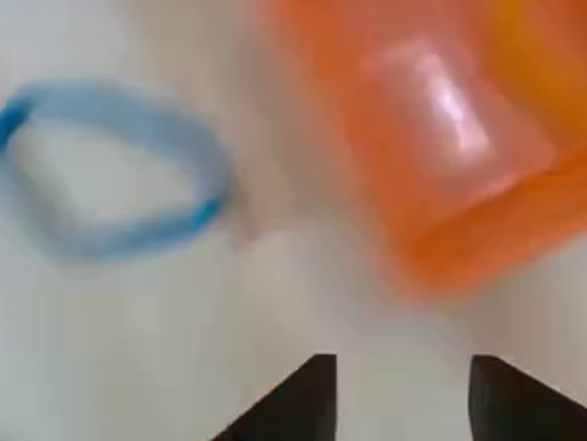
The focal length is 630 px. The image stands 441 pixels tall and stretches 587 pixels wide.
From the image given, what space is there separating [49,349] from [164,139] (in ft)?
0.24

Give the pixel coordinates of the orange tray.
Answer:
[574,174]

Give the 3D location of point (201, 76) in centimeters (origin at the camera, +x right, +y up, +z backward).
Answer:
(-2.7, 4.3, -19.4)

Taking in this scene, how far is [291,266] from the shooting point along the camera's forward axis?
18.9 centimetres

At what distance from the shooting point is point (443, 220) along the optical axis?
0.608ft

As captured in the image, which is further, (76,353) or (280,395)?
(76,353)

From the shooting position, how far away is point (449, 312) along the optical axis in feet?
0.61

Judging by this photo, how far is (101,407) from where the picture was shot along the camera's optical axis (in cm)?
19.1

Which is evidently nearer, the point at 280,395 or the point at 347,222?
the point at 280,395

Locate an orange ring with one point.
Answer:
(572, 24)

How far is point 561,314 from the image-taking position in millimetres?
182

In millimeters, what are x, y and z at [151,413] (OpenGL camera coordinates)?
(-43, -59, -190)

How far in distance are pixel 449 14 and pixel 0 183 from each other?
143mm

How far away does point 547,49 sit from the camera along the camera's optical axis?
0.18 meters

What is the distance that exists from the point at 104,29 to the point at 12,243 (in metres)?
0.07

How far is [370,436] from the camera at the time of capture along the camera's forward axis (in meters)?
0.18

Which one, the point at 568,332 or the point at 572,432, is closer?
the point at 572,432

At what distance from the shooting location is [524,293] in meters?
0.18

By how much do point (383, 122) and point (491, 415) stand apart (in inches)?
4.60
